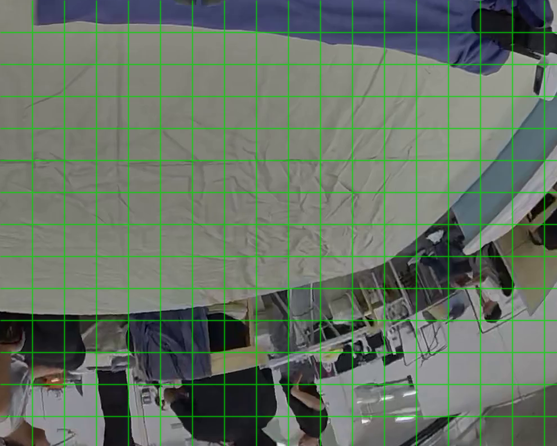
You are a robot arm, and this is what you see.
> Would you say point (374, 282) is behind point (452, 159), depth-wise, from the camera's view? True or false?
True.
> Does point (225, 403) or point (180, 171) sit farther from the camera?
Point (225, 403).
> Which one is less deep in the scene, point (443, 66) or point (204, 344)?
Point (443, 66).
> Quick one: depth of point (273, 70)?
322 millimetres.
